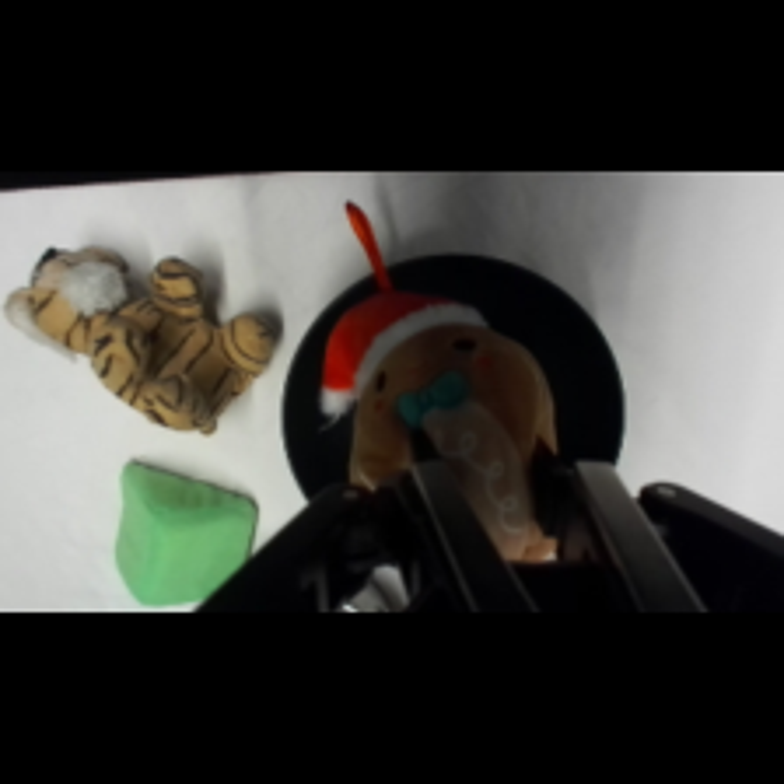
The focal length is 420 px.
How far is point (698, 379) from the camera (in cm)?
25.9
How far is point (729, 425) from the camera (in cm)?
26.5
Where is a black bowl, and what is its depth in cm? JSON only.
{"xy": [586, 341], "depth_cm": 20.9}
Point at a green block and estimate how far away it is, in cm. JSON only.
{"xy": [180, 526], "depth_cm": 26.9}
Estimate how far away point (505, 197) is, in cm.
24.0
